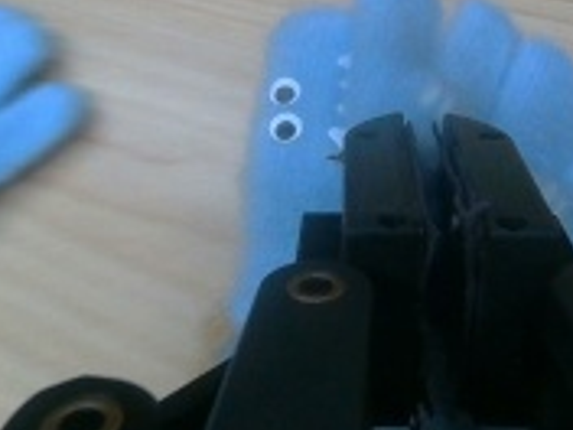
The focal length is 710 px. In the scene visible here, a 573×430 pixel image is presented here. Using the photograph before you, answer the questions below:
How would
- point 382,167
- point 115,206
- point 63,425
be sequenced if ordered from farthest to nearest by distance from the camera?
point 115,206
point 382,167
point 63,425

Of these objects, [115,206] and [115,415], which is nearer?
[115,415]

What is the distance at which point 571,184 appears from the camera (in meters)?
0.156

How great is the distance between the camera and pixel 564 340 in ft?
0.222

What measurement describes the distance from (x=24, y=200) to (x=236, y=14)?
7.6cm

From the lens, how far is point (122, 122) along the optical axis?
0.192 metres

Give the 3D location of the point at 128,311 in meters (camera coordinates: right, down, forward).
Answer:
(-0.036, 0.022, 0.172)

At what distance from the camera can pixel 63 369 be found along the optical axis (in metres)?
0.169

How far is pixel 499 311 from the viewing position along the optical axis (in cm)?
7.8

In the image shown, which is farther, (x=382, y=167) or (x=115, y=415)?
(x=382, y=167)

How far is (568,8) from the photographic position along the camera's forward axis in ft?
0.614

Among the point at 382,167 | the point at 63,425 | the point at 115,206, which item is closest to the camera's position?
the point at 63,425

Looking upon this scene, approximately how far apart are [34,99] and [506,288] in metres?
0.146

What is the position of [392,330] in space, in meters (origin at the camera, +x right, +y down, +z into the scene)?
(0.012, 0.013, 0.081)

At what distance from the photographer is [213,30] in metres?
0.200

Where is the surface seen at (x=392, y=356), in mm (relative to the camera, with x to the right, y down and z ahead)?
(12, 16, 81)

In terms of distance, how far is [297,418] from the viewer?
58mm

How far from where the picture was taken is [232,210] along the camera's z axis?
0.178 m

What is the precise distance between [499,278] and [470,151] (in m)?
0.024

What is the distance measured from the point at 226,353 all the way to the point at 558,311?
0.106m

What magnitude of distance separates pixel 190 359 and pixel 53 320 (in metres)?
0.035
